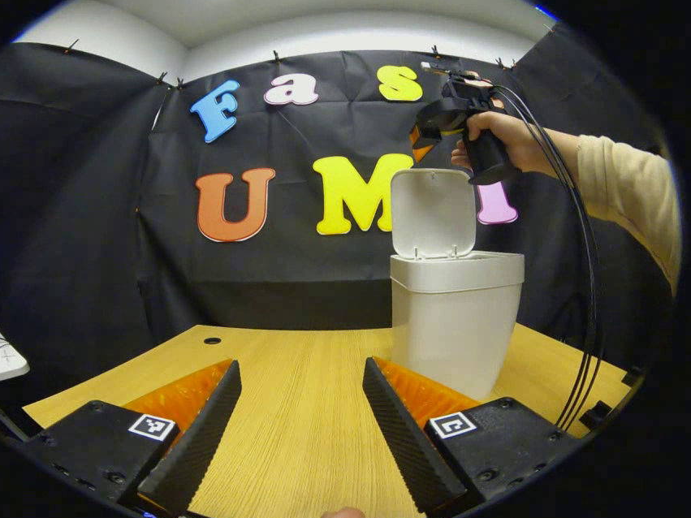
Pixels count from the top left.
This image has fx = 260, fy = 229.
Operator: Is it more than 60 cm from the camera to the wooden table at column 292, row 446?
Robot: nope
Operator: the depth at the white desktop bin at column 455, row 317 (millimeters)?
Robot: Looks like 307 mm.
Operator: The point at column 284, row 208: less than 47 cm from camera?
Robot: nope
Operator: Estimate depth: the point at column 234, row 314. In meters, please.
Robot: Depth: 0.765 m.
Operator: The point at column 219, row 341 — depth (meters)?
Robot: Looks like 0.609 m.
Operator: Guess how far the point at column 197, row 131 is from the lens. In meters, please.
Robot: About 0.772 m from the camera.
